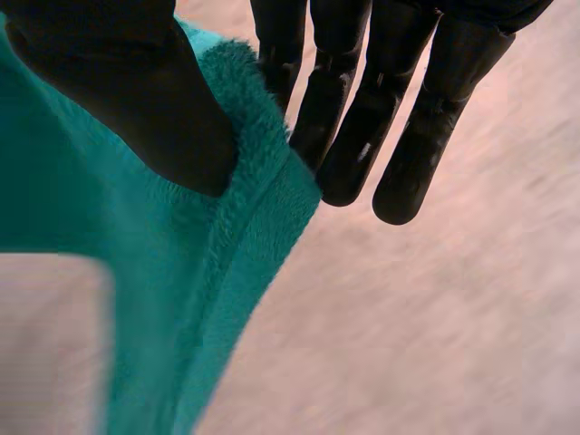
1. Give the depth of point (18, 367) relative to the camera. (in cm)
50.7cm
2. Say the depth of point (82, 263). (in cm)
56.0cm
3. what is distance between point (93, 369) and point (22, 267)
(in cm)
20.1cm
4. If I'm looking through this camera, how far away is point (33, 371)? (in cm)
50.6cm
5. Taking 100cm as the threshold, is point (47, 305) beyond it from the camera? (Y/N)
N
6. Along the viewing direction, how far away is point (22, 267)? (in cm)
55.6cm
